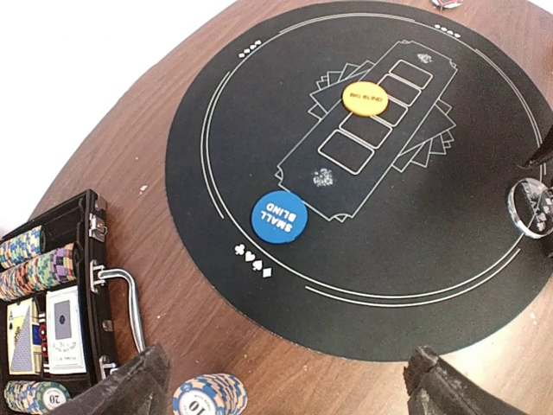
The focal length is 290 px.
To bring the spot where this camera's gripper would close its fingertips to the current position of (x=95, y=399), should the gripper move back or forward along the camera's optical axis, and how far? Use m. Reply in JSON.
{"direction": "back", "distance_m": 0.039}

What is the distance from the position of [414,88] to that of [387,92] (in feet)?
0.11

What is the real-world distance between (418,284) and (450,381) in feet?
0.54

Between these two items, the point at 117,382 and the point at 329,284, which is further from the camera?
the point at 329,284

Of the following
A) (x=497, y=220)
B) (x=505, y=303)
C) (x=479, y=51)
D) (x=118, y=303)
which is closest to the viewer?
(x=505, y=303)

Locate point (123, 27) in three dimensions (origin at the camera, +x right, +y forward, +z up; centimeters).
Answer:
(-23.0, 31.4, 27.1)

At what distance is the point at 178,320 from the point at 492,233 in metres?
0.29

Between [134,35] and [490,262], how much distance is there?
0.52 meters

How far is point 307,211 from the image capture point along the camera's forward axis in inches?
10.03

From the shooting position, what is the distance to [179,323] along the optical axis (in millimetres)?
239

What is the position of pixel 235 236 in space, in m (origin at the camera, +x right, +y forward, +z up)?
(-0.044, 0.257, -0.018)

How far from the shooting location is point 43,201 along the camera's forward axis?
13.07 inches

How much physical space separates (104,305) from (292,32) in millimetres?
412

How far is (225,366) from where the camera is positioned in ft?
0.72

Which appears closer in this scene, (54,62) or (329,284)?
(329,284)

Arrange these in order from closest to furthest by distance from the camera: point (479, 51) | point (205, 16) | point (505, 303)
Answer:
point (505, 303) < point (479, 51) < point (205, 16)

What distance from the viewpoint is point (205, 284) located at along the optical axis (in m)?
0.25

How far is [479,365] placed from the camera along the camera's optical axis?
7.18 inches

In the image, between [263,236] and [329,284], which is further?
[263,236]

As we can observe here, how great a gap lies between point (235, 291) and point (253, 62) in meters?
0.28

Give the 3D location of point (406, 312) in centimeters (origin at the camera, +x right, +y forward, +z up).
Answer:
(9.7, 21.0, -7.6)

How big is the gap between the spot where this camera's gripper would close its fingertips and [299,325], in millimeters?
133

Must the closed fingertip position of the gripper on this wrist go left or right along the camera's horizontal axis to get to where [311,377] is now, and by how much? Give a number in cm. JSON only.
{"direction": "right", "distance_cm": 2.0}

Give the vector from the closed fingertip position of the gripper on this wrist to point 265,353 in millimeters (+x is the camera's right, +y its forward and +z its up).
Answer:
(-16, 126, -58)

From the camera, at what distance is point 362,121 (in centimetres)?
28.0

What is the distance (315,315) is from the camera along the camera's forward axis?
8.73 inches

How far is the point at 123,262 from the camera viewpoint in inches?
10.65
